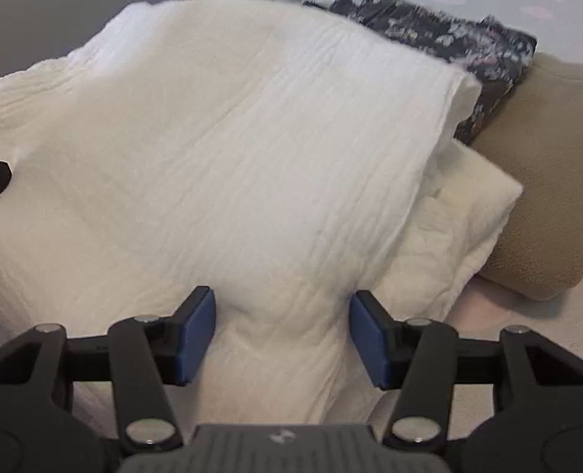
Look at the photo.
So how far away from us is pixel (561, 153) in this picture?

Maybe 28.7 cm.

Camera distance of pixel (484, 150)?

Roughly 28.8 cm.

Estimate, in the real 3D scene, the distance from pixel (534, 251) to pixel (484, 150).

It comes to 8.0 cm.

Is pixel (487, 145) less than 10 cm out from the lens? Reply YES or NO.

NO

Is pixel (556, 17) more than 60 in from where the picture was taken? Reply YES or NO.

NO

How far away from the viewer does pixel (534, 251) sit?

25.5 cm from the camera.

